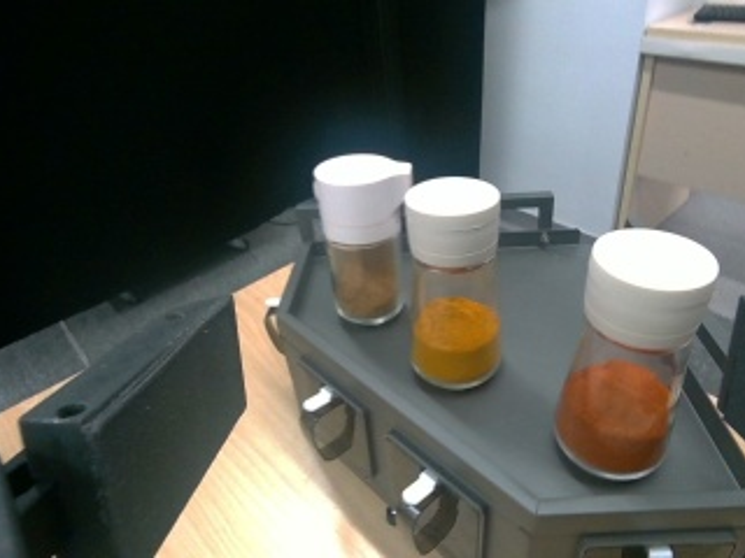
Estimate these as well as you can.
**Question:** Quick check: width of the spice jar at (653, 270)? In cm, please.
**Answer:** 5.2 centimeters

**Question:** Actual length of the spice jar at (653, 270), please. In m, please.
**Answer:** 0.144 meters

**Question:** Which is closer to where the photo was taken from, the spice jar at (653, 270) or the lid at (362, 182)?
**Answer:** the spice jar

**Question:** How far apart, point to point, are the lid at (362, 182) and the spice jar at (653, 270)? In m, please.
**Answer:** 0.211 meters

